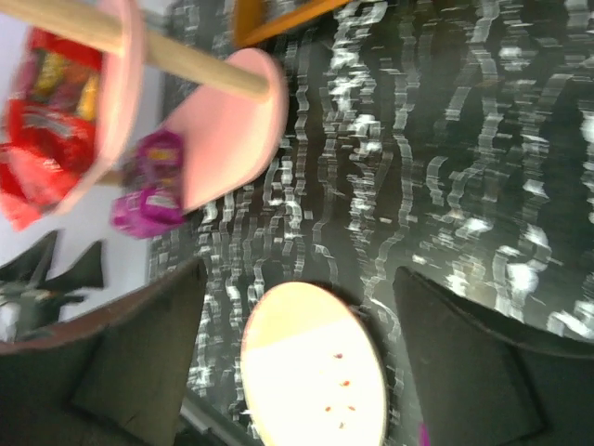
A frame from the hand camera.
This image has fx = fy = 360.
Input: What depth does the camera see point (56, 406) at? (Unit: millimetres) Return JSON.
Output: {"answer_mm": 62}
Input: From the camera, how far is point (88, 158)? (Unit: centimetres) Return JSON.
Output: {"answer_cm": 35.3}
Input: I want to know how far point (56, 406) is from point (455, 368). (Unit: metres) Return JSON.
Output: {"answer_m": 0.087}
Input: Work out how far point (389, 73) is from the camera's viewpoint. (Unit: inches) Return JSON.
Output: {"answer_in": 13.5}
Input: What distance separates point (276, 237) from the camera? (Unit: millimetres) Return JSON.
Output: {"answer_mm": 452}
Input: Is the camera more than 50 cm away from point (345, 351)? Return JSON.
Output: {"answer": false}
